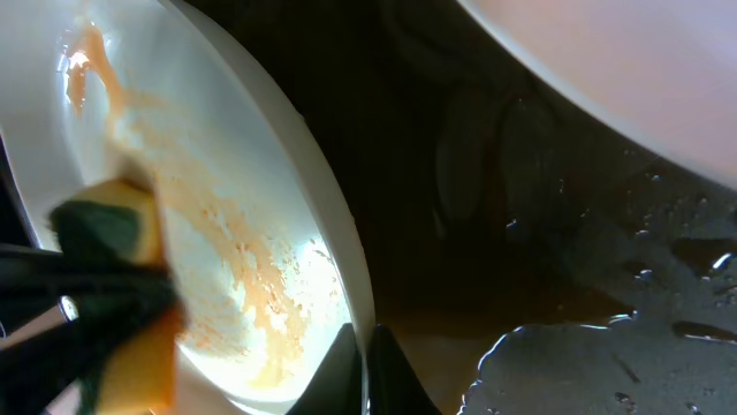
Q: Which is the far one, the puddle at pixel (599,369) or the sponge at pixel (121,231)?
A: the sponge
